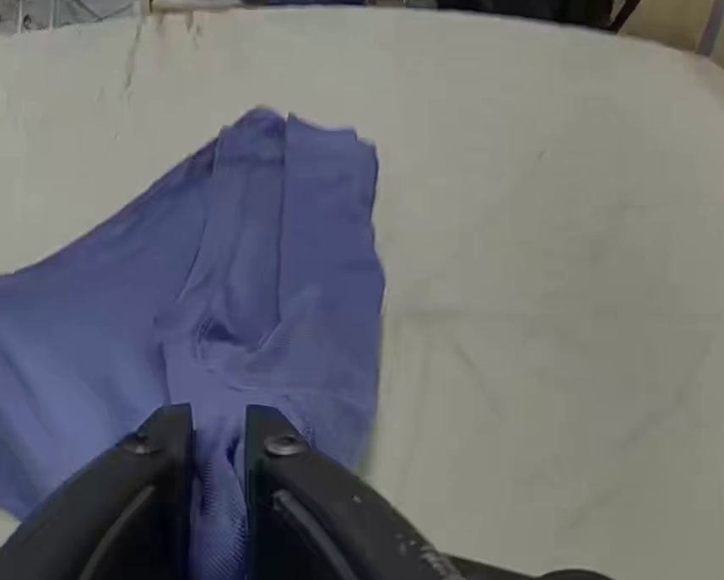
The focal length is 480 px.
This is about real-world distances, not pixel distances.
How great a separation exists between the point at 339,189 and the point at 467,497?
302 millimetres

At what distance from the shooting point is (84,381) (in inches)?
12.19

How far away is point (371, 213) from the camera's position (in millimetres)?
464

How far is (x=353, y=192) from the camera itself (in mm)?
468

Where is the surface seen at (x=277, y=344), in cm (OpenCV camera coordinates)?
(-6.2, 4.2, 35.8)

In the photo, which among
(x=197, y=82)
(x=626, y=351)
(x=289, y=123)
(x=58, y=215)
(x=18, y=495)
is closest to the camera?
(x=18, y=495)

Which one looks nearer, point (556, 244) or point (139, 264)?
point (139, 264)

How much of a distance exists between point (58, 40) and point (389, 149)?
75.8 cm

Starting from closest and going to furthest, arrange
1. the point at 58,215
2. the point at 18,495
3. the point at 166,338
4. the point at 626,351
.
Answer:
the point at 18,495 → the point at 166,338 → the point at 626,351 → the point at 58,215

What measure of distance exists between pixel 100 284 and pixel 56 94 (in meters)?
0.449

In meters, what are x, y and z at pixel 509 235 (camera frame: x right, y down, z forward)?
(0.150, -0.050, 0.474)

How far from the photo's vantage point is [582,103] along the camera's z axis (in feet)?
2.172

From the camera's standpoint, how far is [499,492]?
0.319m

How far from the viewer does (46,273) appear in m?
0.385

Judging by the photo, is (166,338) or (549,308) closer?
(166,338)

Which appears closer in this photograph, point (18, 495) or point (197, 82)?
point (18, 495)

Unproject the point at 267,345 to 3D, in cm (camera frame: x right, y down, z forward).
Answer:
(-6.9, 4.3, 35.7)

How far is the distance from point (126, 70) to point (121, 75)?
16 mm

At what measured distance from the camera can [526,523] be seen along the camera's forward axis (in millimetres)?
306

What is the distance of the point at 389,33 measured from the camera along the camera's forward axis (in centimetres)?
77.4

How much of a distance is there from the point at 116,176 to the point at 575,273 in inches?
19.93

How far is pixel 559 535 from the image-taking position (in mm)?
301

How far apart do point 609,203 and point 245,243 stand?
16.12 inches
